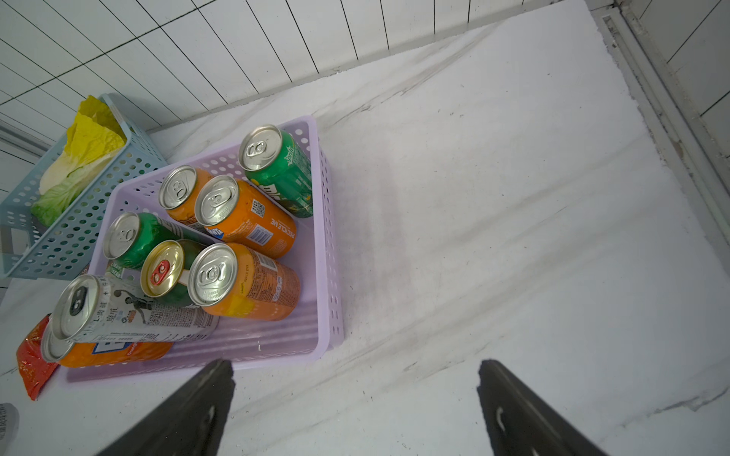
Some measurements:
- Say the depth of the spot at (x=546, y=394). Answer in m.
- 0.226 metres
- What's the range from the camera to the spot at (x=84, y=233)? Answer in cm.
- 44.6 centimetres
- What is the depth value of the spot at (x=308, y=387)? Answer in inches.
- 11.3 inches
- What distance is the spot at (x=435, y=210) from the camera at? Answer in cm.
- 31.2 centimetres
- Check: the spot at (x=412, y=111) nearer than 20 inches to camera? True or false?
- True
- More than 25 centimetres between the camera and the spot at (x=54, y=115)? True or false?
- True
